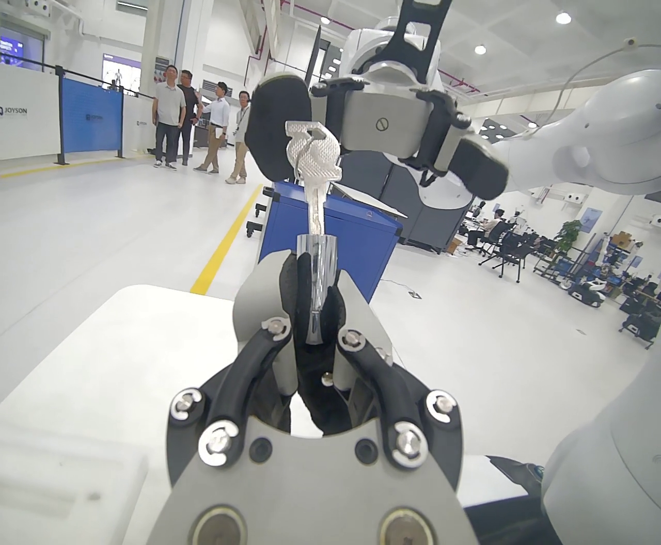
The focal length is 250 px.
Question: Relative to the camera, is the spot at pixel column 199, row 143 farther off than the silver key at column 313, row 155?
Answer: yes

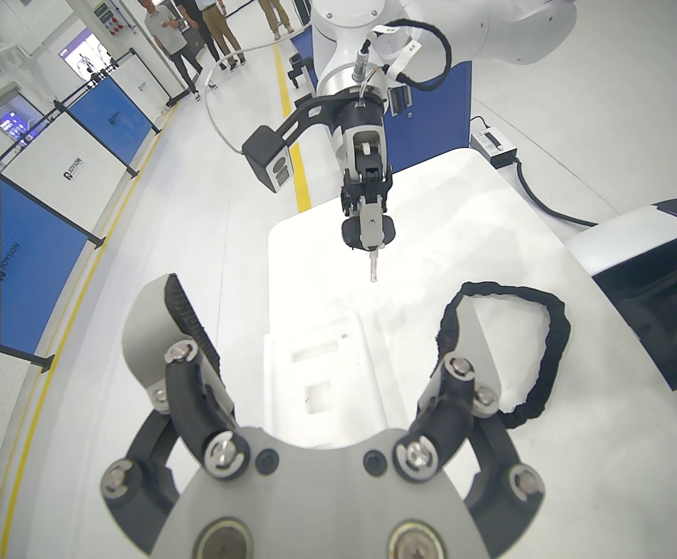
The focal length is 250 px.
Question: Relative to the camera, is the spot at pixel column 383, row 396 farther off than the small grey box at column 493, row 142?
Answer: no

